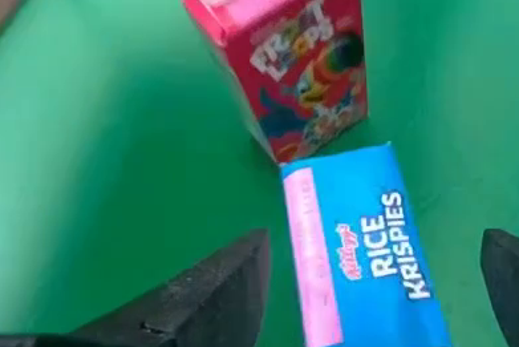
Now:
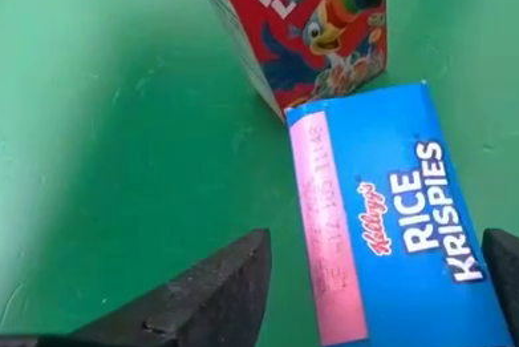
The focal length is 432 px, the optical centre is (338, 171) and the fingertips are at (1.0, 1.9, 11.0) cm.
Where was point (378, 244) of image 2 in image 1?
[351, 271]
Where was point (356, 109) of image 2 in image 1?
[336, 168]
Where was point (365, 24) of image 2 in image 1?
[347, 81]
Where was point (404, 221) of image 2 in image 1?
[371, 253]
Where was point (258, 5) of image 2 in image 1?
[256, 72]
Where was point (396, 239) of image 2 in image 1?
[365, 267]
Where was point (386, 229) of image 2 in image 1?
[358, 259]
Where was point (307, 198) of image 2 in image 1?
[297, 236]
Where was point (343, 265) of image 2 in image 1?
[324, 287]
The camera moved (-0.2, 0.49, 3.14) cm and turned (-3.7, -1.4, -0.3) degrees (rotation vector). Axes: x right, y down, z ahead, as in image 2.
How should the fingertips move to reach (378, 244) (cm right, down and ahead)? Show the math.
Match in image 1: (351, 271)
Lens distortion: small
Without the rotation = (351, 271) rotated by (3.7, 1.4, 0.3) degrees = (361, 242)
Disparity in x = 361 - 378 = -17 px
Pixels from centre = 361 - 338 = 23 px
Depth = (focal length × move right - pixels from centre × move ahead) / disparity = (432 × (-0.2) - 23 × 3.14) / (-17) = (-86.4 - 72.22) / (-17) = -158.62 / (-17) = 9.3 cm
Right of the camera = (x - centre x) × depth / focal length = (378 - 338) × 9.3 / 432 = 0.9 cm
Down from the camera = (y - centre y) × depth / focal length = (244 - 171) × 9.3 / 432 = 1.6 cm
Offset = (right, down, depth) - fingertips = (0.9, 1.6, 9.3) - (1.0, 1.9, 11.0) = (-0.1, -0.3, -1.7) cm
Between the fingers? yes
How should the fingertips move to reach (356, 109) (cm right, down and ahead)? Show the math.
Match in image 1: (336, 168)
Lens distortion: small
Without the rotation = (336, 168) rotated by (3.7, 1.4, 0.3) degrees = (347, 140)
Disparity in y = 140 - 109 = 31 px
Pixels from centre = 140 - 171 = -31 px
Depth = (focal length × move down - pixels from centre × move ahead) / disparity = (432 × 0.49 - (-31) × 3.14) / 31 = (211.68 - (-97.34)) / 31 = 309.02 / 31 = 10.0 cm
Right of the camera = (x - centre x) × depth / focal length = (356 - 338) × 10.0 / 432 = 0.4 cm
Down from the camera = (y - centre y) × depth / focal length = (109 - 171) × 10.0 / 432 = -1.4 cm
Offset = (right, down, depth) - fingertips = (0.4, -1.4, 10.0) - (1.0, 1.9, 11.0) = (-0.6, -3.3, -1.0) cm
Between the fingers? no
